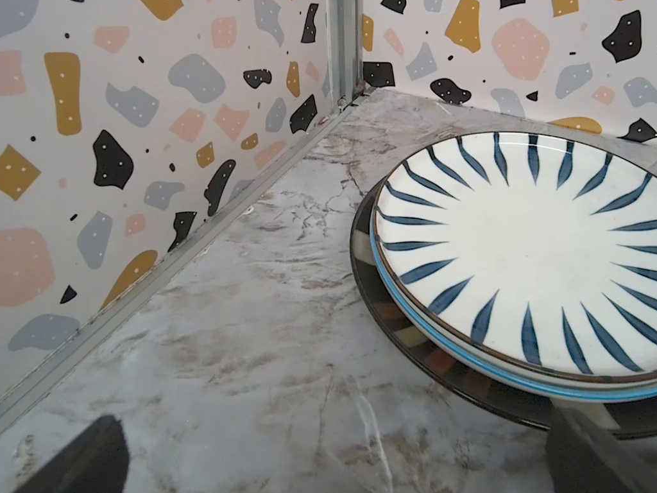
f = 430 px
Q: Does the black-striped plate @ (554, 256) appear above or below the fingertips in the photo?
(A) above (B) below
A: A
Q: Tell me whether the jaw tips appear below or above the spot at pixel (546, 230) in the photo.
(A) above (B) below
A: B
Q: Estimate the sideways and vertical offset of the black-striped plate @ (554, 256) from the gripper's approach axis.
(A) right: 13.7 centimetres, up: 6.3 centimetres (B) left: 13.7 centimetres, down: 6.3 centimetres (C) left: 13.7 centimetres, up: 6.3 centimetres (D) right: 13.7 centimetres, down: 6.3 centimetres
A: D
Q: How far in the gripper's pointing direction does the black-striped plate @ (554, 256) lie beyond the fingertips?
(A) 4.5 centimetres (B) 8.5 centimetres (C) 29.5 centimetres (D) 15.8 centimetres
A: D
